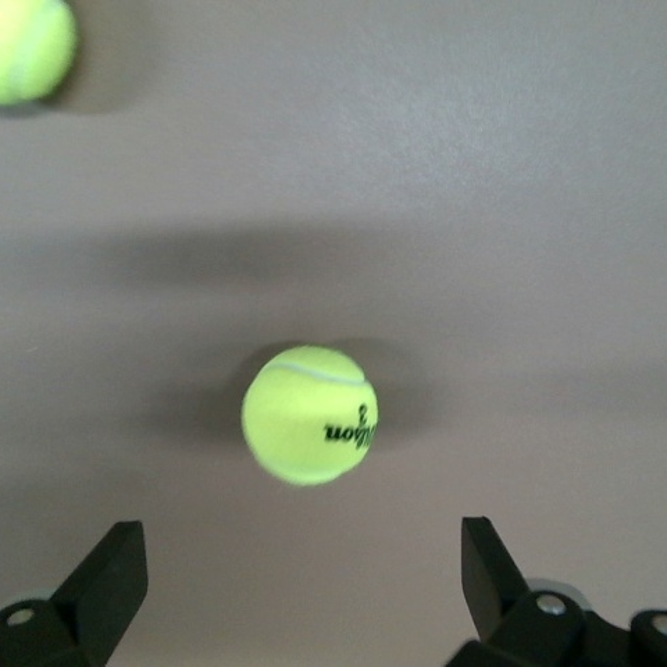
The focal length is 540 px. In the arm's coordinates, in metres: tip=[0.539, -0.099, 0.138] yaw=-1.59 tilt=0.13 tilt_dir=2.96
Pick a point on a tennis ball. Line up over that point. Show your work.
Tennis ball: pixel (310, 416)
Going straight down, the gripper lands at: (318, 417)
Gap right in the image ~ -0.004 m
Gap up in the image ~ 0.001 m
Image right, in the arm's axes = (cos(yaw), sin(yaw)) = (cos(-1.59), sin(-1.59)) = (-0.019, -1.000)
Image up, in the arm's axes = (-sin(yaw), cos(yaw)) = (1.000, -0.019)
Move = gap right * image right + gap up * image up = -0.004 * (-0.019, -1.000) + 0.001 * (1.000, -0.019) = (0.001, 0.004) m
New position = tip + move = (0.539, -0.099) + (0.001, 0.004) = (0.540, -0.095) m
Distance to move = sqrt(0.001**2 + 0.004**2) = 0.004 m
Lined up to begin with (within 0.02 m)? 0.004 < 0.02, so yes
